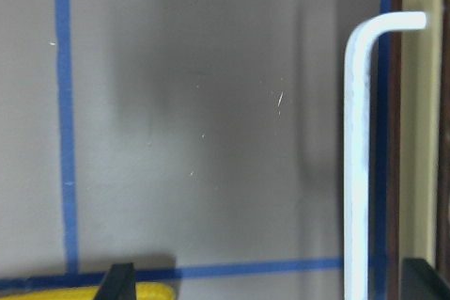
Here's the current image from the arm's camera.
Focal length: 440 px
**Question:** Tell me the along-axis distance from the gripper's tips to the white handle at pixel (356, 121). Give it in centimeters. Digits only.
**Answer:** 3.7

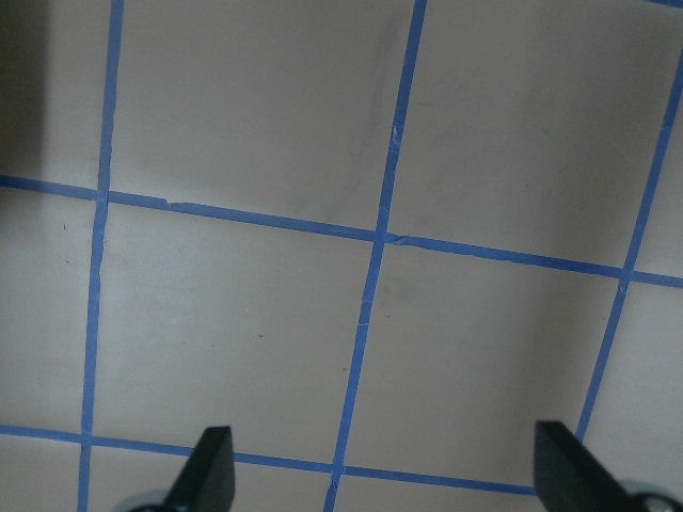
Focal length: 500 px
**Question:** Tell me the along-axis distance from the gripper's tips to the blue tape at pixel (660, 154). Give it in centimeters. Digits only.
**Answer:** 30.9

